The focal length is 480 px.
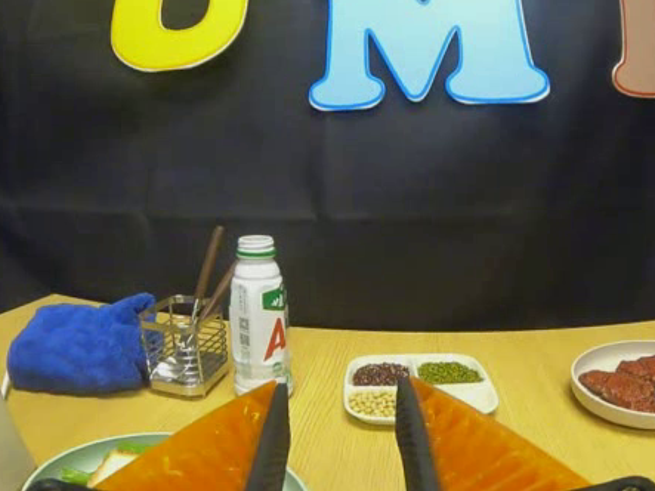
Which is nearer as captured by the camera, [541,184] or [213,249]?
[213,249]

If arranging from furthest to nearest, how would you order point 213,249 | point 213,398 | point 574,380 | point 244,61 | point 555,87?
point 244,61 → point 555,87 → point 213,249 → point 213,398 → point 574,380

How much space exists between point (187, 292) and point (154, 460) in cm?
72.1

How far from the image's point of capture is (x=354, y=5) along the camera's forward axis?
66.2 cm

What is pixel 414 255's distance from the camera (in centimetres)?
71.6

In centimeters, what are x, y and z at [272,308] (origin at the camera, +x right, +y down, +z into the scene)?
(-5.4, 7.2, 47.5)

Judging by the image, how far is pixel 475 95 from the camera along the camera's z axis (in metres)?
0.645

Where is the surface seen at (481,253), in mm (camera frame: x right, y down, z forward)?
(230, 17, 703)

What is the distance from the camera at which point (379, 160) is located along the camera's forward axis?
2.282 ft

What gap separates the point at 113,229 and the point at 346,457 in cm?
61.2

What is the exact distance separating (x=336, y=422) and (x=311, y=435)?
0.035 metres

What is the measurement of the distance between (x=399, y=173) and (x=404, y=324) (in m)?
0.267

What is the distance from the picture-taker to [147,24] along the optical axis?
2.394 ft

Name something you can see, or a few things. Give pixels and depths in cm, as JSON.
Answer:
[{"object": "bottle", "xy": [258, 317], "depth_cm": 47.2}, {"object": "blue cloth", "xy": [80, 343], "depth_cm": 48.2}]

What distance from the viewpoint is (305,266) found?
743 millimetres

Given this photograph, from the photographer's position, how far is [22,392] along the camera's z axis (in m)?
0.449

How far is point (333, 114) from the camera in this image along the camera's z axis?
699 mm

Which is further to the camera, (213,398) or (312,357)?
(312,357)
